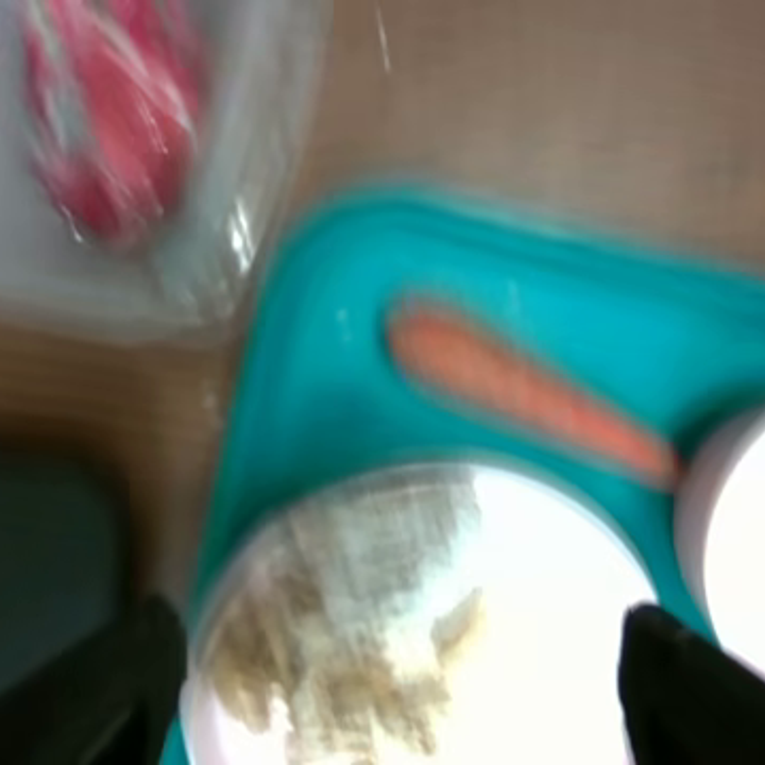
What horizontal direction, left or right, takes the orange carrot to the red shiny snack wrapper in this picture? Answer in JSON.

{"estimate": "left"}

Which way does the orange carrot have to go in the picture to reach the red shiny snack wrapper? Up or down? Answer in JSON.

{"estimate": "up"}

